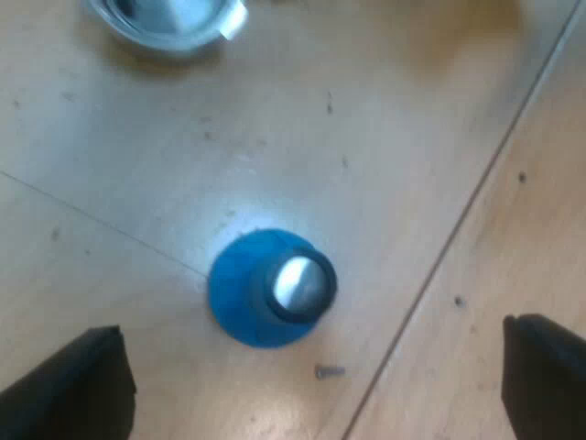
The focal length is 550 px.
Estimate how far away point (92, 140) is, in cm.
23.0
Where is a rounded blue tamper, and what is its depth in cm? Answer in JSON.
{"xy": [273, 286], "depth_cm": 16.6}
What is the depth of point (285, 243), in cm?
22.5
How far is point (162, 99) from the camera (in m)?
0.238
